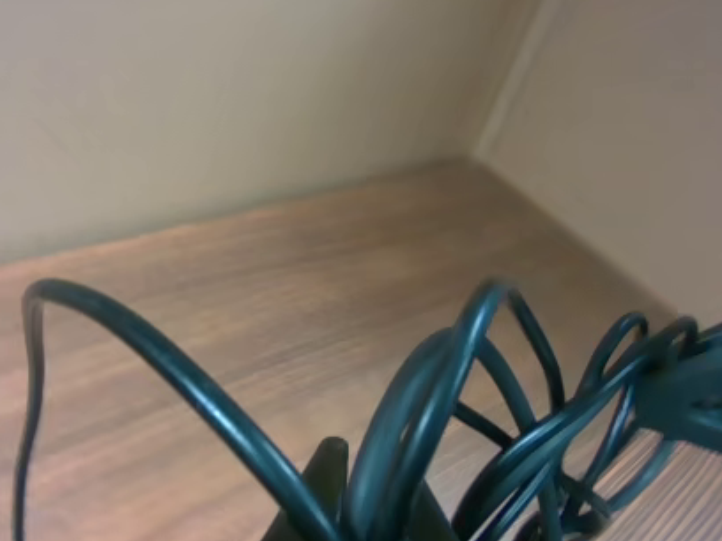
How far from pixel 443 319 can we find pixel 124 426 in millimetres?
371

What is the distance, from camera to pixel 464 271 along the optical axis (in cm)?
77.3

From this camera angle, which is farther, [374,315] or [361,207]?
[361,207]

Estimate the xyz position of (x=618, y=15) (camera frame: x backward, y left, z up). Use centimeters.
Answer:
(-78.4, -35.8, 35.6)

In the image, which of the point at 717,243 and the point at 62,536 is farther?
the point at 717,243

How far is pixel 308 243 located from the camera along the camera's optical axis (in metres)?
0.736

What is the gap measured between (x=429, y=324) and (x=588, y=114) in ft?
1.428

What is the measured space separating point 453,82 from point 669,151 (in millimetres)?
322

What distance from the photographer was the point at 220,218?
727mm

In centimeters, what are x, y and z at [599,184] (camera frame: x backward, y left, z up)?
(-87.2, -36.5, 13.2)

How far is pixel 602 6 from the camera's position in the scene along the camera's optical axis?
79.7cm

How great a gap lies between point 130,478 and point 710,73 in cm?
80.1

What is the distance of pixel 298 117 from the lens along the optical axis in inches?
28.58

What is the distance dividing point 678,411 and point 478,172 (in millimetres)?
864

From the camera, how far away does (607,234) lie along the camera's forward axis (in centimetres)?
88.4

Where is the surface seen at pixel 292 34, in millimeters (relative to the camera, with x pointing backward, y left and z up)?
(-641, 77, 266)

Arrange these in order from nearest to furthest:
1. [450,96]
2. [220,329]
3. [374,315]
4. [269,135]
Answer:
[220,329] < [374,315] < [269,135] < [450,96]

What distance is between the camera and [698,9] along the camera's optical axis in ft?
2.331

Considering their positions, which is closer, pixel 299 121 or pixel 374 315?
pixel 374 315

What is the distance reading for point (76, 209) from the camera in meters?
0.615

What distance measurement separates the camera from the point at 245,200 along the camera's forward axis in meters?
0.761

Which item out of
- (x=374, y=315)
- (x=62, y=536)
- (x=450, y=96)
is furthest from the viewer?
(x=450, y=96)

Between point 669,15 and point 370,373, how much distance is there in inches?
23.92
